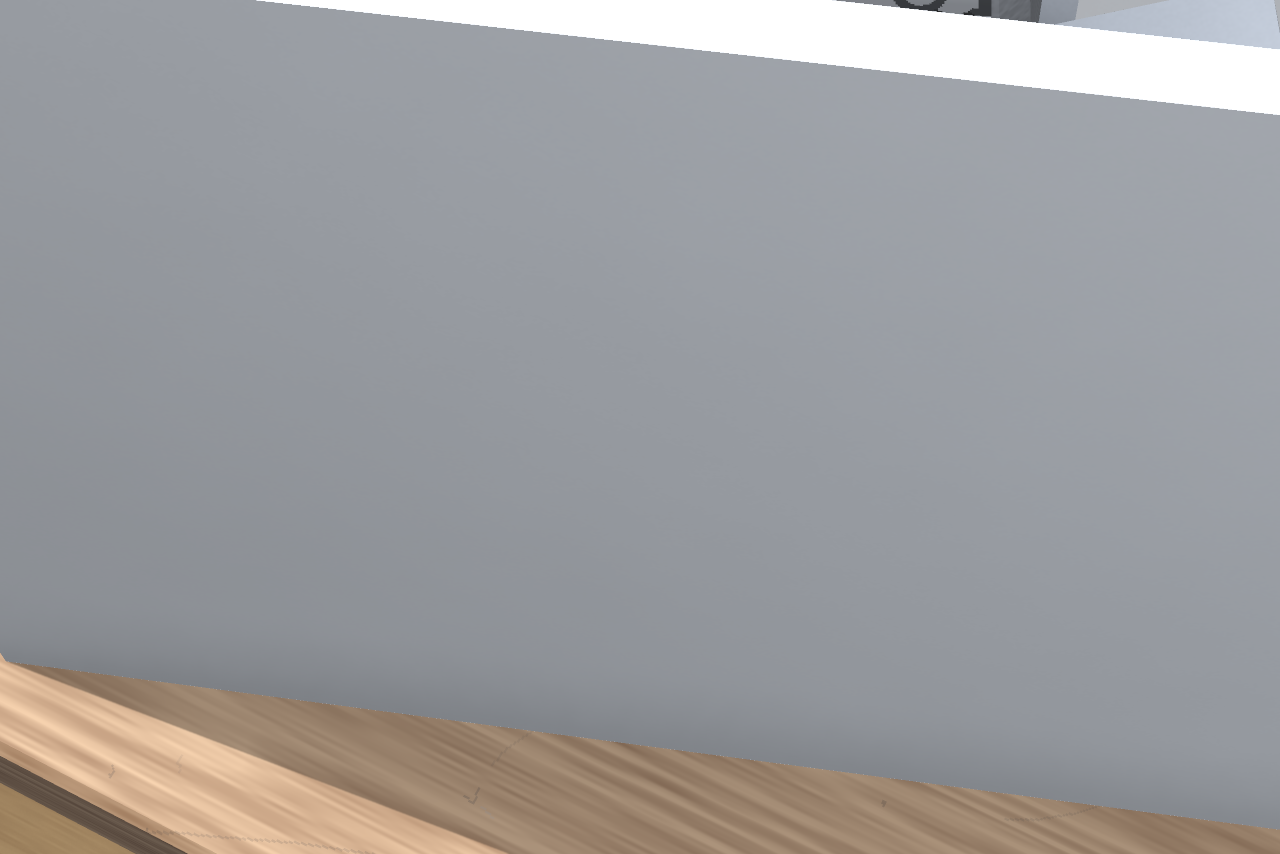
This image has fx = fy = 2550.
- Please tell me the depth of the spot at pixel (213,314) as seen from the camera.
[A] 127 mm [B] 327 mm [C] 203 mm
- [B] 327 mm
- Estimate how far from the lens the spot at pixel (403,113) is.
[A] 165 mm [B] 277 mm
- [B] 277 mm
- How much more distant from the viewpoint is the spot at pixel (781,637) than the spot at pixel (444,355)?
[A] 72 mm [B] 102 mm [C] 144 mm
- [A] 72 mm
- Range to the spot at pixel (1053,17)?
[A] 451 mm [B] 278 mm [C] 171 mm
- [A] 451 mm
